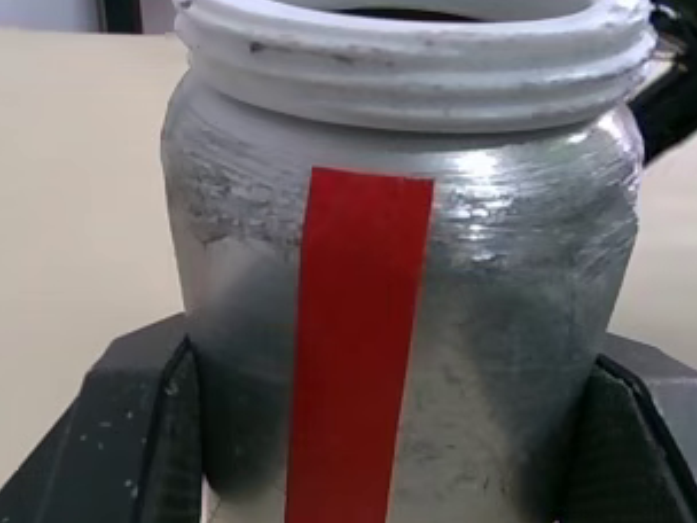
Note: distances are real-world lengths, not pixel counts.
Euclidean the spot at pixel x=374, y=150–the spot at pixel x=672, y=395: 0.03 m.
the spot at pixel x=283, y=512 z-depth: 0.08 m.
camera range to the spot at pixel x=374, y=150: 0.07 m.
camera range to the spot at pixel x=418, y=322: 0.07 m.
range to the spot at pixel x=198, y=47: 0.07 m.
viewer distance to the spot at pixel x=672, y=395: 0.08 m.
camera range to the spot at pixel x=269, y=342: 0.07 m.
